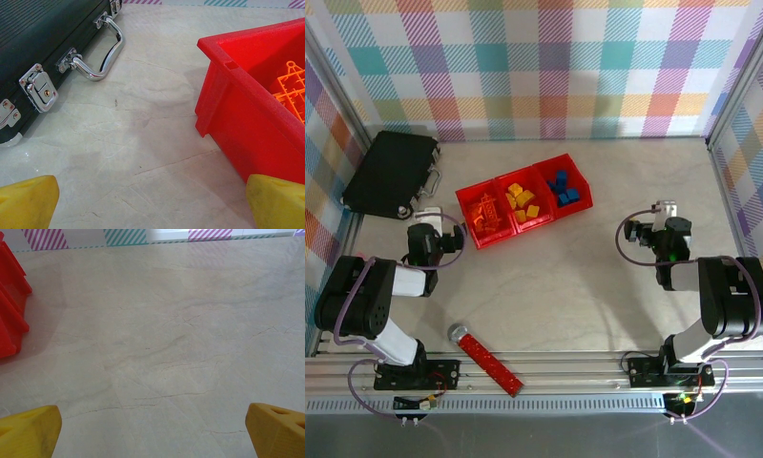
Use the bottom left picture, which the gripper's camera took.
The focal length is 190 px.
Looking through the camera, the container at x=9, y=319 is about 20 centimetres away.
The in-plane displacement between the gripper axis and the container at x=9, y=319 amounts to 16 centimetres left and 1 centimetre up.
